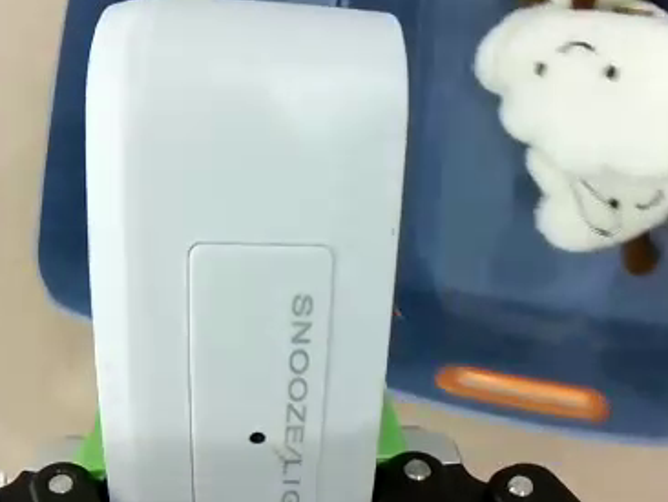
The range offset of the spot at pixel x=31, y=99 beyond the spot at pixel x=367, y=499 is 46 cm.
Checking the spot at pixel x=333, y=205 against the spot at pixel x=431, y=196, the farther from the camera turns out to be the spot at pixel x=431, y=196.
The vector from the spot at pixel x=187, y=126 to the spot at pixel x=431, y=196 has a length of 33 cm.
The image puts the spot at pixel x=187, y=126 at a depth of 9 cm.
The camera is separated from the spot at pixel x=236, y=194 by 9 cm.
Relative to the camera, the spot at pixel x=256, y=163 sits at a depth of 9 cm.
